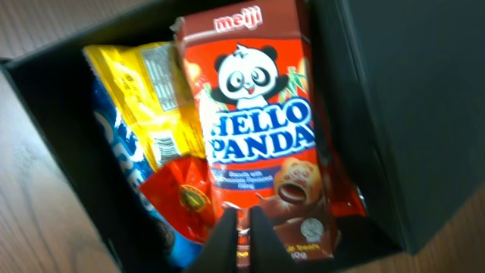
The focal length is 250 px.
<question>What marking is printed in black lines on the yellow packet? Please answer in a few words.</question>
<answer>A barcode</answer>
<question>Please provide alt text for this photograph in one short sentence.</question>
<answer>Colourful snack packages rest inside an open black box on a wooden surface.</answer>
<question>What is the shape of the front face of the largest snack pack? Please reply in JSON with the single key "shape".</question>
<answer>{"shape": "rectangle"}</answer>
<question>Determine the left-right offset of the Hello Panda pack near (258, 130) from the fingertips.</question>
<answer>0.9 centimetres to the right.</answer>
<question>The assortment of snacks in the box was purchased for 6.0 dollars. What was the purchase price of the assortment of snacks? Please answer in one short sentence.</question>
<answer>The assortment of snacks was purchased for 6.0 dollars.</answer>
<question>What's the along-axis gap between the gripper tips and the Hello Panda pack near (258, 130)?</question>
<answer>Approximately 5.2 centimetres.</answer>
